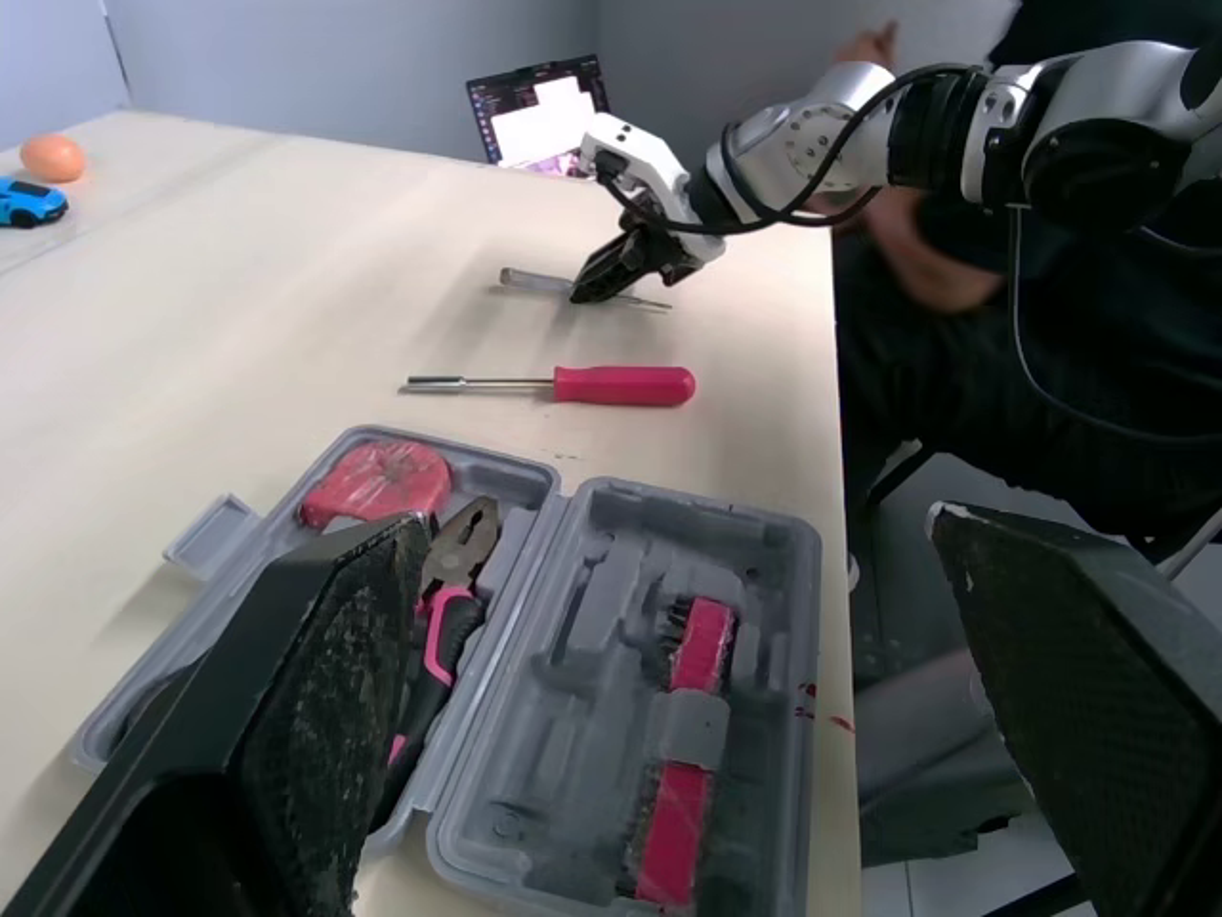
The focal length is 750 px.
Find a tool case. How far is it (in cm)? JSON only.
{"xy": [548, 736], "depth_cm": 27.1}
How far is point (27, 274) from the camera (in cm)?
55.1
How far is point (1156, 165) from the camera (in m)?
0.30
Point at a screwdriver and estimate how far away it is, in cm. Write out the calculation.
Location: (642, 386)
Opposite edges: (401, 386), (695, 386)
Apparent span = 695 - 401 = 294 px
Actual span ≈ 17.9 cm
Distance = focal length * actual span / apparent span = 750 * 17.9 / 294 = 45.7 cm
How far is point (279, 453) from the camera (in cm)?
40.0
